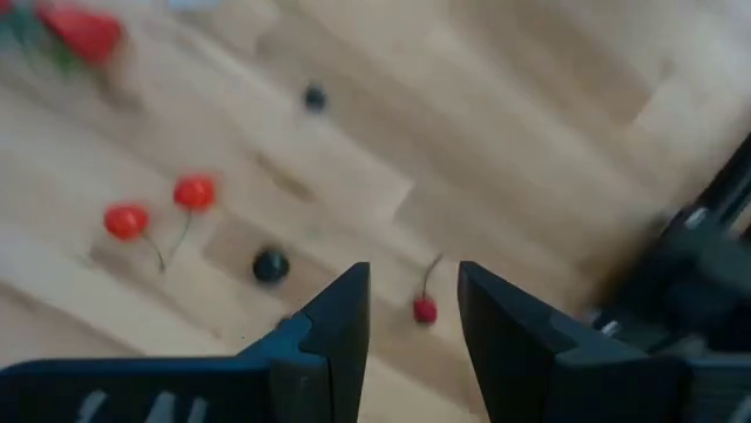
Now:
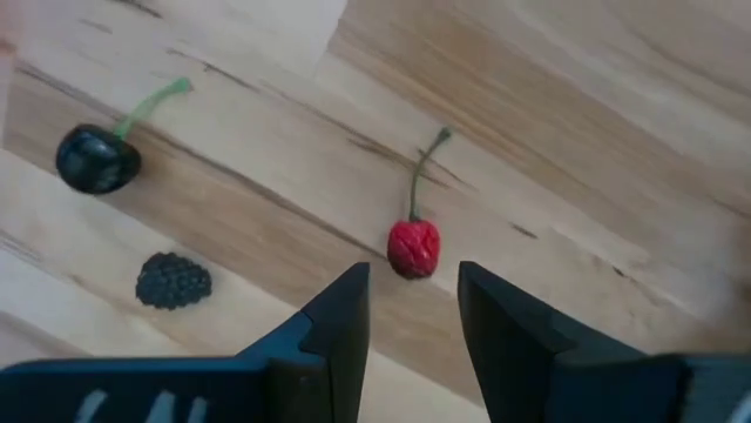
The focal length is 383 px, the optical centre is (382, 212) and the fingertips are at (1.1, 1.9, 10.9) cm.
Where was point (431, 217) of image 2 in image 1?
[432, 296]
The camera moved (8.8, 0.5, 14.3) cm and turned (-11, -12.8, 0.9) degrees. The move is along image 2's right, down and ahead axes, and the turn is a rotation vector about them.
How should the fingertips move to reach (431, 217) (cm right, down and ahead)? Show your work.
Match in image 1: (432, 296)
Lens distortion: small
With the camera's turn undone = (432, 296) rotated by (11, 12.8, -0.9) degrees = (522, 222)
Parallax in x = 522 - 431 = 91 px
Pixels from centre = 522 - 382 = 140 px
Depth = (focal length × move right - pixels from centre × move ahead) / parallax = (383 × 8.8 - 140 × 14.3) / 91 = (3370.4 - 2002) / 91 = 1368.4 / 91 = 15.0 cm
Right of the camera = (x - centre x) × depth / focal length = (431 - 382) × 15.0 / 383 = 1.9 cm
Down from the camera = (y - centre y) × depth / focal length = (217 - 212) × 15.0 / 383 = 0.2 cm
From the fingertips = (right, down, depth) - fingertips = (1.9, 0.2, 15.0) - (1.1, 1.9, 10.9) = (0.8, -1.7, 4.1) cm
Between the fingers? no
